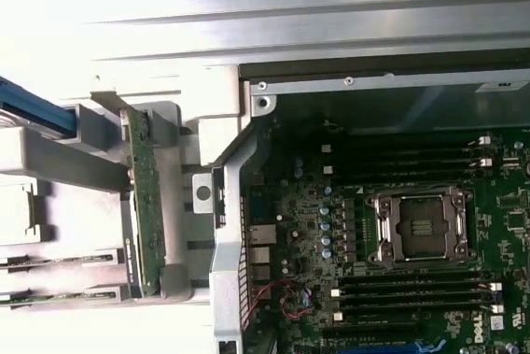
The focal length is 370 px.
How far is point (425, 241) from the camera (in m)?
0.352
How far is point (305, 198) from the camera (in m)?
0.360
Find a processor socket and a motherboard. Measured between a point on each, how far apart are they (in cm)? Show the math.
Processor socket: at (422, 220), depth: about 35.3 cm
Motherboard: at (390, 241), depth: about 34.8 cm
Difference across the image: about 3.7 cm
Depth difference = 35.3 - 34.8 = 0.5 cm
Total distance = sqrt(difference across the image^2 + depth difference^2) = sqrt(3.7^2 + 0.5^2) = 3.7 cm
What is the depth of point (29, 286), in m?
0.377
